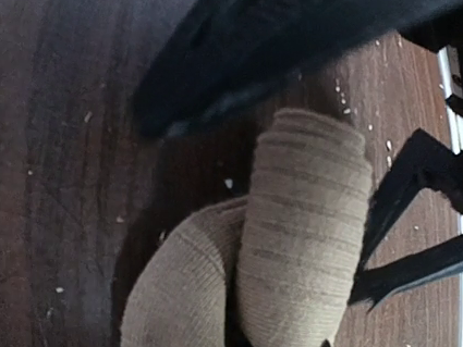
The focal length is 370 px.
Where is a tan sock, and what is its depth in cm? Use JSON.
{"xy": [312, 171], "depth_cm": 8.4}
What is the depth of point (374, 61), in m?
0.19
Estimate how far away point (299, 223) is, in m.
0.08
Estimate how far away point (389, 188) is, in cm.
14.0
